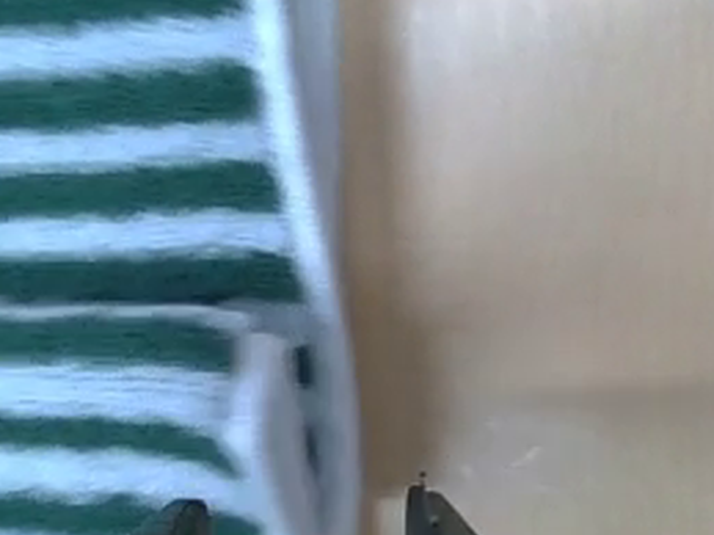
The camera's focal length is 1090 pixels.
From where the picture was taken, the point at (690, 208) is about 17.6 cm away.
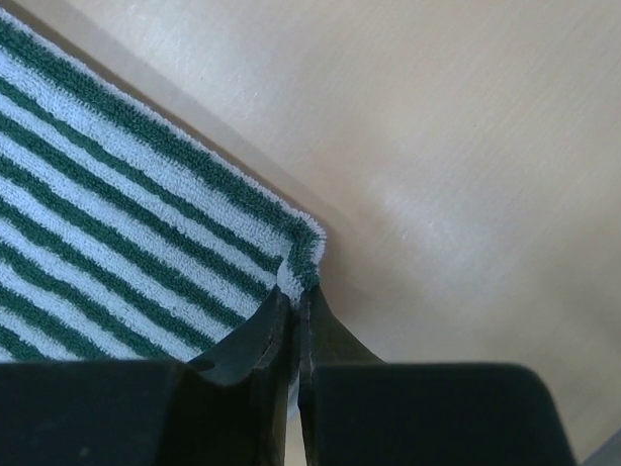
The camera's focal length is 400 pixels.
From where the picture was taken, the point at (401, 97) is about 14.8 cm away.
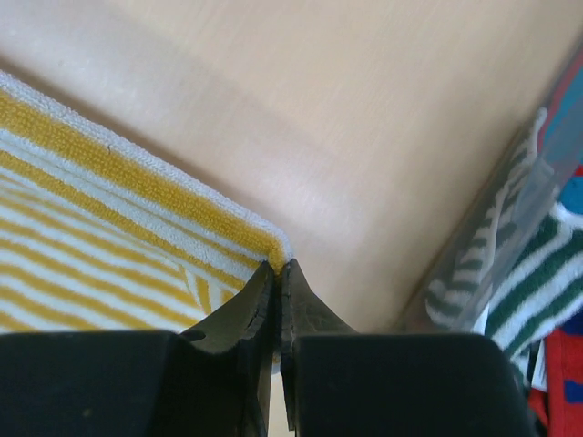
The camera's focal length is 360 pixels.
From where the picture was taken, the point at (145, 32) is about 21.7 cm away.
